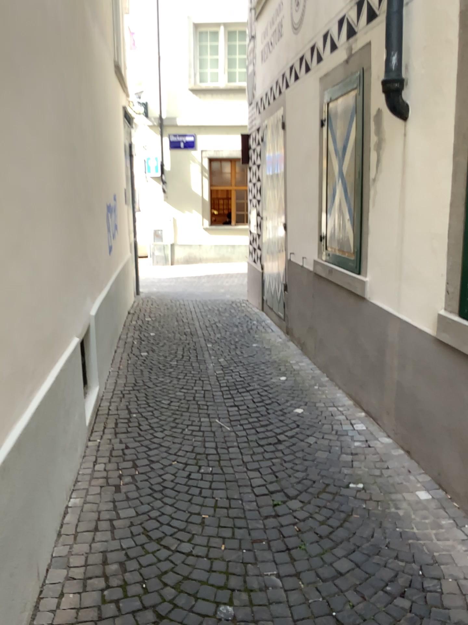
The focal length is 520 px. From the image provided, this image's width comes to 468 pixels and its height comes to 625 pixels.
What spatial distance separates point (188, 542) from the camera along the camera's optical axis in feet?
8.31

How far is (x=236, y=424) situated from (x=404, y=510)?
1508 millimetres

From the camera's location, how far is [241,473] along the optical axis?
127 inches

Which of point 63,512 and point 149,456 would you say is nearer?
point 63,512

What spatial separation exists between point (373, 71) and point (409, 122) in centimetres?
66

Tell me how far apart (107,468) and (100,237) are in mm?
2306

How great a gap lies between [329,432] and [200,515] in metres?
1.36

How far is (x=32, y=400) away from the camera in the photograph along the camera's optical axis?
207cm

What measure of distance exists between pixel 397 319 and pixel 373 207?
0.89 metres

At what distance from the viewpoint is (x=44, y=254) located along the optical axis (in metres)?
2.46

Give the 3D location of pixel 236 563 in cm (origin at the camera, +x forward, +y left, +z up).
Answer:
(239, -2, -120)

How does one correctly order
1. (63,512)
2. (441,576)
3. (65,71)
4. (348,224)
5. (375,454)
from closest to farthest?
(441,576) < (63,512) < (65,71) < (375,454) < (348,224)

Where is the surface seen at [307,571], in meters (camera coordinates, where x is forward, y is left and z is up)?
(2.35, -0.34, -1.21)

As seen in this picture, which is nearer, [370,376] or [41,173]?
[41,173]

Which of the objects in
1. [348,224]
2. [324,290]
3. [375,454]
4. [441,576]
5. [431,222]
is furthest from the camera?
[324,290]

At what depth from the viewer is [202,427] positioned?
3912mm

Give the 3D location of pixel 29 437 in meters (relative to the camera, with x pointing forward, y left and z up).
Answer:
(2.04, 0.80, -0.52)

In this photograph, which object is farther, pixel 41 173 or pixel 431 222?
pixel 431 222

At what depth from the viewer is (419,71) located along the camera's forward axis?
115 inches

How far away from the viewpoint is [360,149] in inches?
155

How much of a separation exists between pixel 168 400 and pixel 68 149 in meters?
2.23

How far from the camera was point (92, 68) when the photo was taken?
15.4ft

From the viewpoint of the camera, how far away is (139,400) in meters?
4.38
